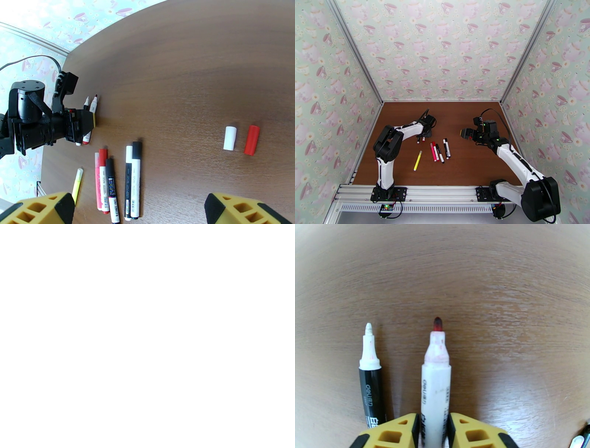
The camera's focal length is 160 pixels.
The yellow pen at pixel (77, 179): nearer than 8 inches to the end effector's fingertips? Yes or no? no
